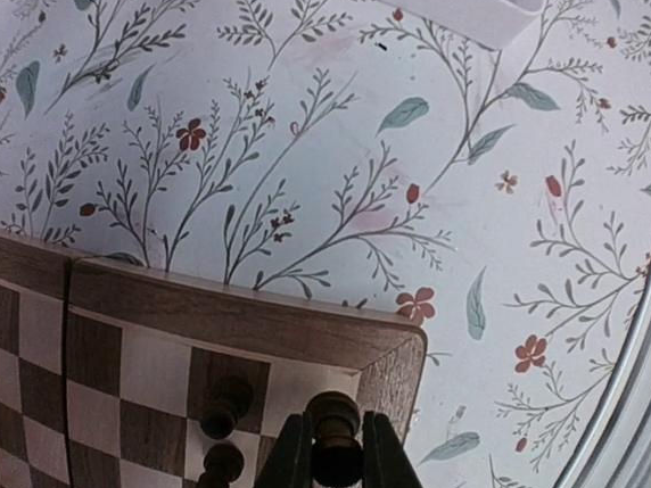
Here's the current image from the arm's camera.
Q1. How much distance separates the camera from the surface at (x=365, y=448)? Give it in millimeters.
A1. 76 millimeters

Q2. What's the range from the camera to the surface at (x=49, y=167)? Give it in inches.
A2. 6.3 inches

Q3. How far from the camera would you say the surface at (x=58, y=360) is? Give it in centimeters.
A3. 13.5 centimeters

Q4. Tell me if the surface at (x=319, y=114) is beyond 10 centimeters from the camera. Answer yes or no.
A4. yes

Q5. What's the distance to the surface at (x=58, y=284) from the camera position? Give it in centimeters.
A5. 13.5 centimeters

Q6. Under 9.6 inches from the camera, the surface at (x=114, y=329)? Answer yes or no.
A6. yes

